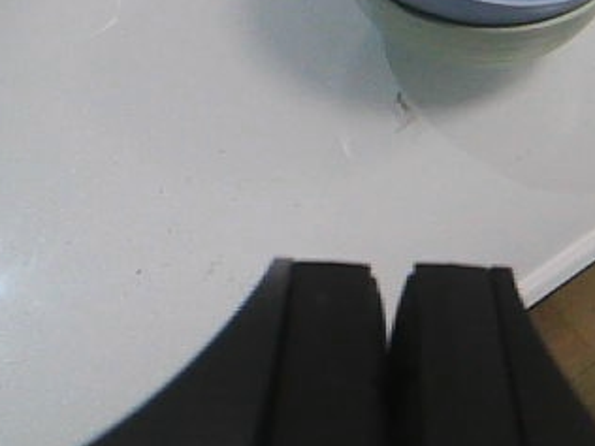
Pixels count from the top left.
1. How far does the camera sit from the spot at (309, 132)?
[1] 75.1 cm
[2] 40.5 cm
[2]
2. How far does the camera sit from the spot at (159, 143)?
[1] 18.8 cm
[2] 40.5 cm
[2]
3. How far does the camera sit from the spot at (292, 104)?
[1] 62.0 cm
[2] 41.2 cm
[2]
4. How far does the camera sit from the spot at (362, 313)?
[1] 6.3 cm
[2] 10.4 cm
[2]
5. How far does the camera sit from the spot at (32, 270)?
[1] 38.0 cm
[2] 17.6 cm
[1]
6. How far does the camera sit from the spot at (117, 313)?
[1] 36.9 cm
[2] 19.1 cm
[1]
